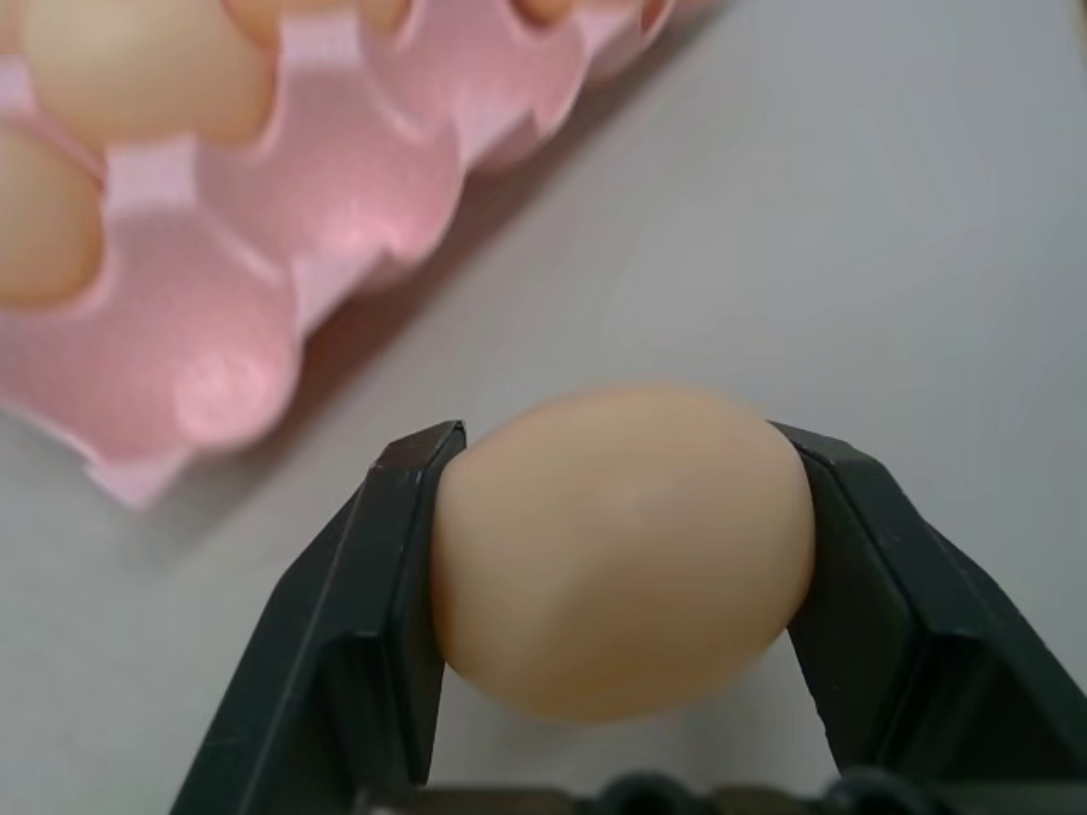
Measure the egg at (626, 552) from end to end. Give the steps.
Physical size ~ 4.3 cm
Opposite edges: (431, 572), (813, 534)
Apparent size = sqrt((813 - 431)**2 + (572 - 534)**2) = 384 px
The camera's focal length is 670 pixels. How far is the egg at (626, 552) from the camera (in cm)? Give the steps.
Depth = focal length * physical size / apparent size = 670 * 4.3 / 384 = 7.5 cm
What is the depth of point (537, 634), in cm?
6.8
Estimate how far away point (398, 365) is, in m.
0.135
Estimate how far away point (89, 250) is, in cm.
11.4
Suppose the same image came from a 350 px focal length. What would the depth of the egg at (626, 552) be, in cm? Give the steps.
Depth = focal length * physical size / apparent size = 350 * 4.3 / 384 = 3.9 cm
